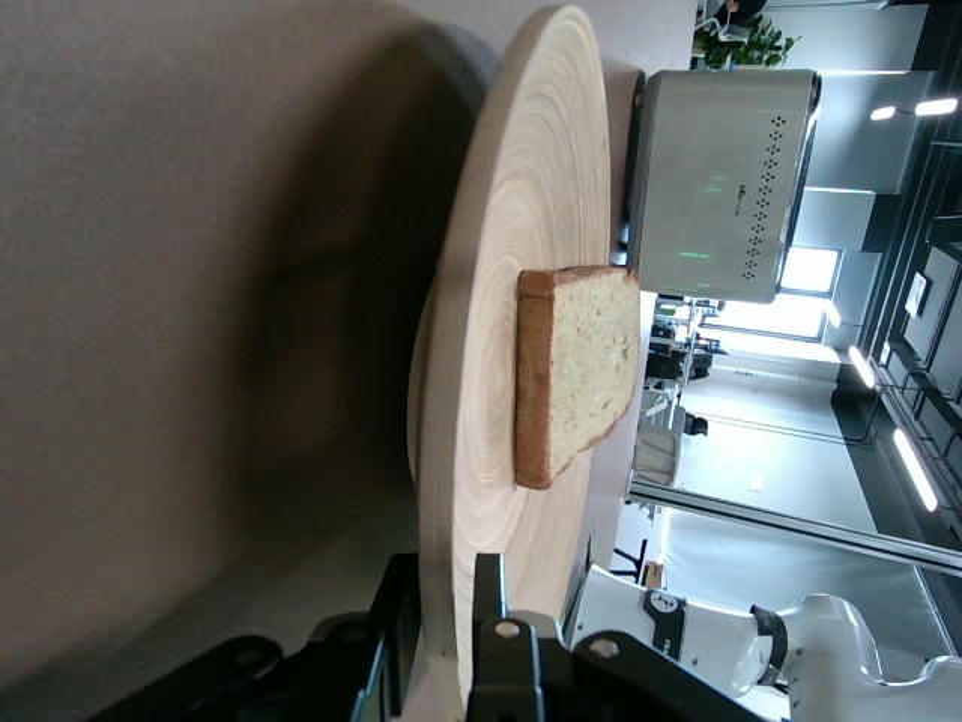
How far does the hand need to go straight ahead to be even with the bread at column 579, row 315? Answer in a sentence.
In the pointing direction, the distance still to close between the jaws and the bread at column 579, row 315 is 12.0 cm.
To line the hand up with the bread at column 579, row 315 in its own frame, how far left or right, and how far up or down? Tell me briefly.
Shift 5.5 cm to the right and 7.7 cm up.
